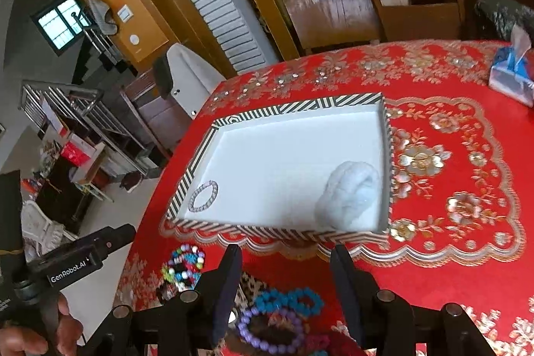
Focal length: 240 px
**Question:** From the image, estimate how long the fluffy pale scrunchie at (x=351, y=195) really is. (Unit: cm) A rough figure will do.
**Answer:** 9 cm

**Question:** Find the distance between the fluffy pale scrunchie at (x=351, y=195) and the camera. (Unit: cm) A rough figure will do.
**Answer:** 24 cm

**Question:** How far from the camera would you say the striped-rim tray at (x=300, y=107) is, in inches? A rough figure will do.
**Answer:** 15 in

